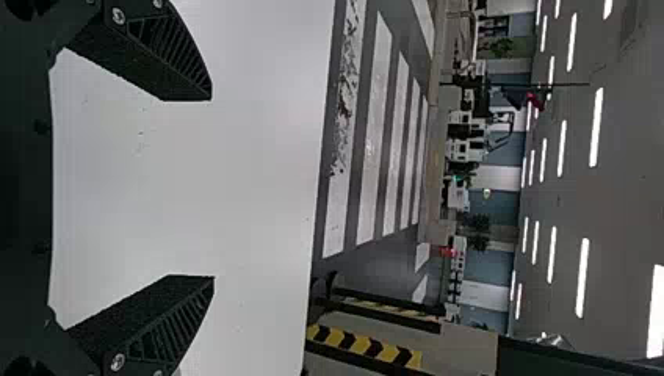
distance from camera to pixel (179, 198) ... 37 centimeters
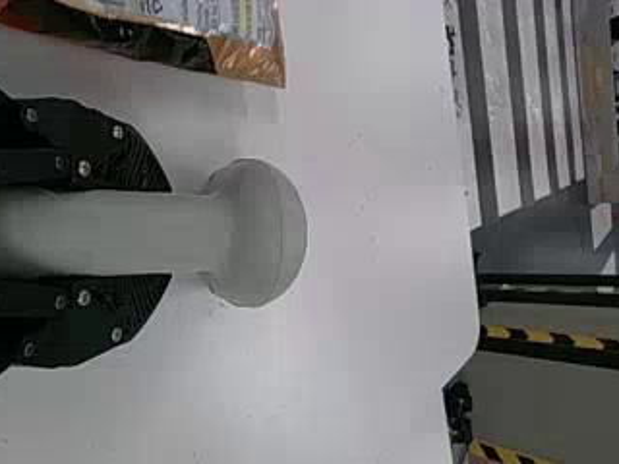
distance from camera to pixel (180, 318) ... 23 centimeters
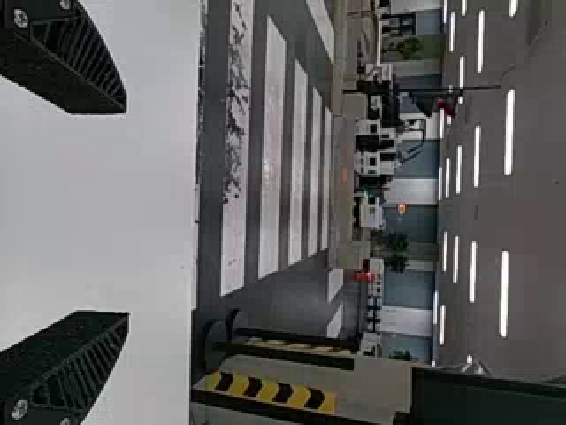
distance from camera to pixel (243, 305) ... 297 centimeters
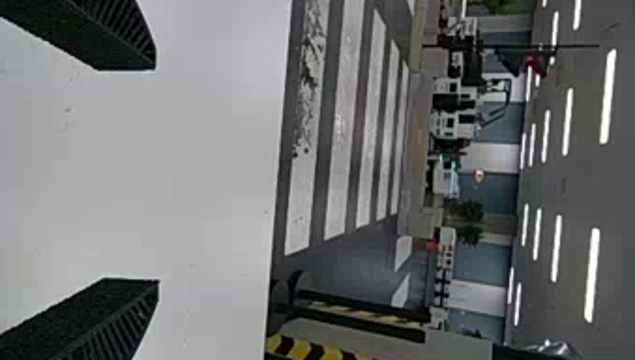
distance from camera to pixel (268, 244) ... 67 centimeters
